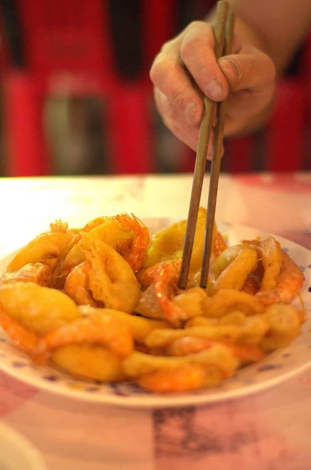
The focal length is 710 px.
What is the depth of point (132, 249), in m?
0.58
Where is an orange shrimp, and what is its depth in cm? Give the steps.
Location: (91, 335)
Opposite edges: (40, 339), (130, 334)
Size in pixels = sqrt((130 - 40)^2 + (339 - 334)^2) = 90 px
True size ≈ 5.8 cm
Distance from the camera = focal length * true size / size in pixels = 710 * 5.8 / 90 = 45.8 cm
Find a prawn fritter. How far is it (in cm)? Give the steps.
Location: (171, 363)
Opposite edges: (123, 365), (236, 358)
Size in pixels = sqrt((236 - 123)^2 + (365 - 358)^2) = 113 px
True size ≈ 7.1 cm
Distance from the camera = focal length * true size / size in pixels = 710 * 7.1 / 113 = 44.6 cm
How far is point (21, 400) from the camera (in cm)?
46.7
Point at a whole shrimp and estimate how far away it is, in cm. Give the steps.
Location: (206, 343)
Opposite edges: (170, 344), (263, 353)
Size in pixels = sqrt((263 - 170)^2 + (353 - 344)^2) = 93 px
True size ≈ 6.2 cm
Distance from the camera = focal length * true size / size in pixels = 710 * 6.2 / 93 = 47.3 cm
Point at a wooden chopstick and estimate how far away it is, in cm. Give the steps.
Location: (216, 163)
Opposite edges: (203, 287), (230, 11)
Size in pixels = sqrt((230 - 203)^2 + (287 - 11)^2) = 277 px
True size ≈ 21.5 cm
Distance from the camera = focal length * true size / size in pixels = 710 * 21.5 / 277 = 55.1 cm
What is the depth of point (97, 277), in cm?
52.2
